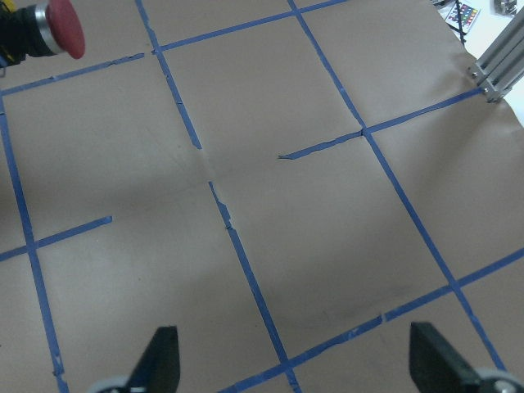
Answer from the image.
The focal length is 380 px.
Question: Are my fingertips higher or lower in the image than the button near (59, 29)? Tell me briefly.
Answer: In the image, the fingertips appear lower than the button near (59, 29).

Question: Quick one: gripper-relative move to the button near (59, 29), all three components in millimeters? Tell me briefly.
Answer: Move the gripper 135 millimetres left, 150 millimetres up and 85 millimetres forward.

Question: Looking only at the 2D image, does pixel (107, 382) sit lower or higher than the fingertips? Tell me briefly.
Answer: Pixel (107, 382) is lower in the 2D image.

